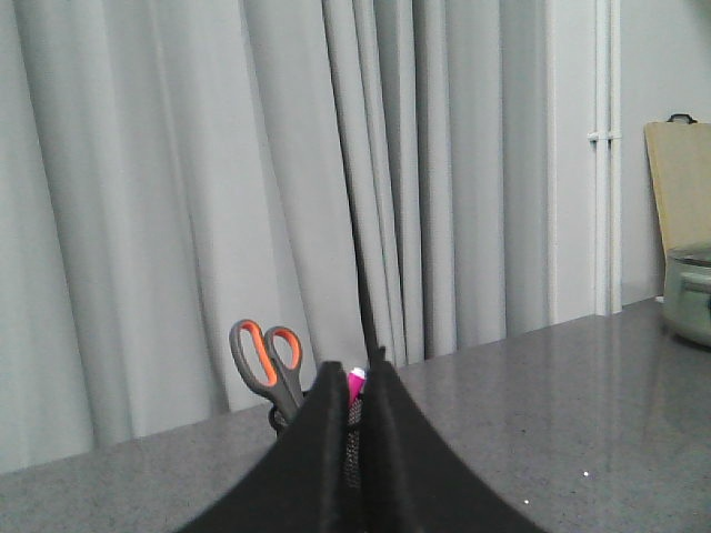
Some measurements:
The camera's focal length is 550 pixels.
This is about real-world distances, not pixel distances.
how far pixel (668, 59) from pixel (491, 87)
0.516 meters

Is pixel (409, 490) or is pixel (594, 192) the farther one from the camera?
Pixel (594, 192)

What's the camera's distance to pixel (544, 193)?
0.975 meters

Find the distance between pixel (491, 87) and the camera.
0.882 meters

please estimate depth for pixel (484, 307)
0.919 meters

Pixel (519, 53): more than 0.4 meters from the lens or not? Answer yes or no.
Yes

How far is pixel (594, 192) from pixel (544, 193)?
0.131 meters

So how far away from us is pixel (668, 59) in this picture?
1.141 meters

